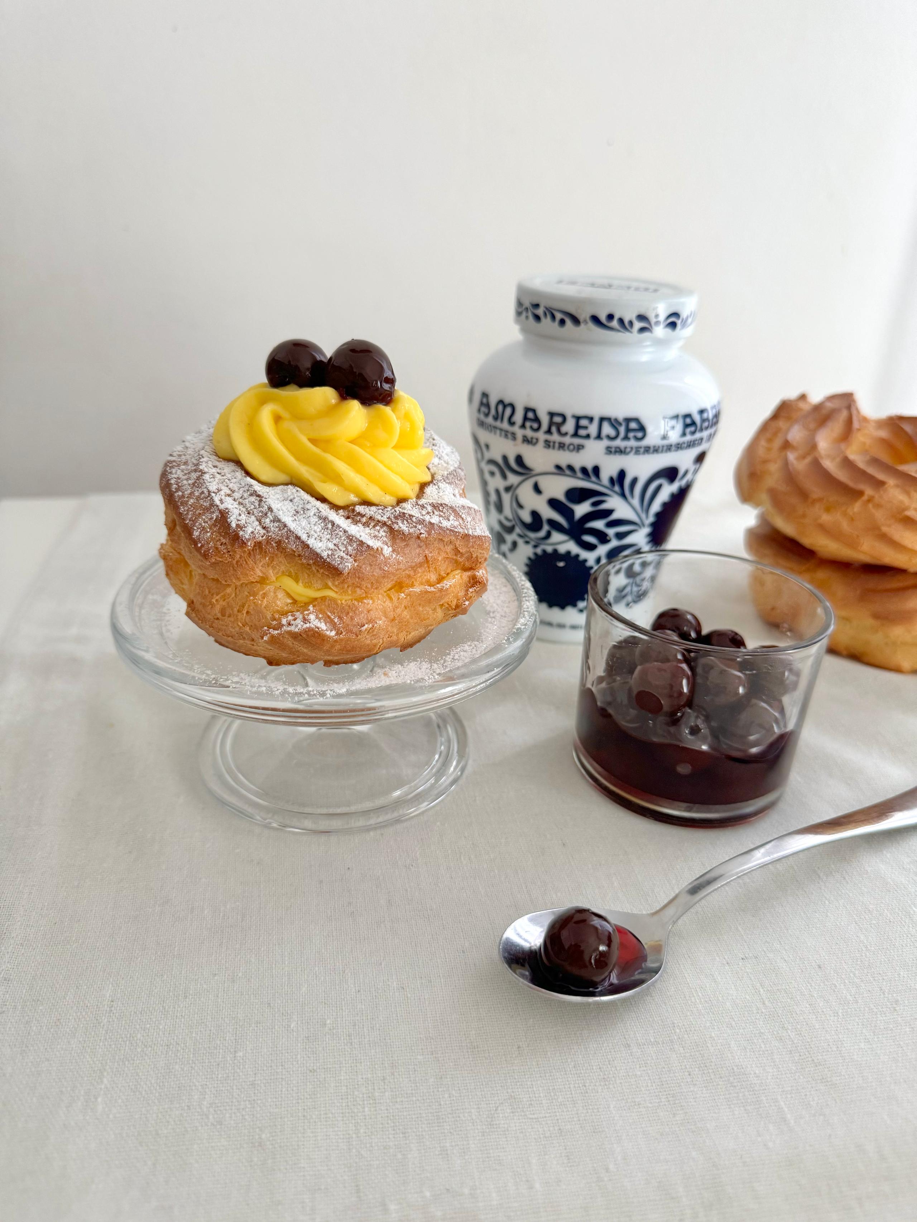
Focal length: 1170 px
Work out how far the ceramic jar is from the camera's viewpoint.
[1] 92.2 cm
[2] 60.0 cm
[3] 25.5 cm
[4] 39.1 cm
4
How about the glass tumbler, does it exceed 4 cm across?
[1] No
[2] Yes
2
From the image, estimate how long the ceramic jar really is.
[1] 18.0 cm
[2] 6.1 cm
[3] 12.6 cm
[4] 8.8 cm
3
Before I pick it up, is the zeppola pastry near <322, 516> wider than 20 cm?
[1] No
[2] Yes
1
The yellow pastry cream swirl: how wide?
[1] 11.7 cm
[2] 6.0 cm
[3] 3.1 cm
2
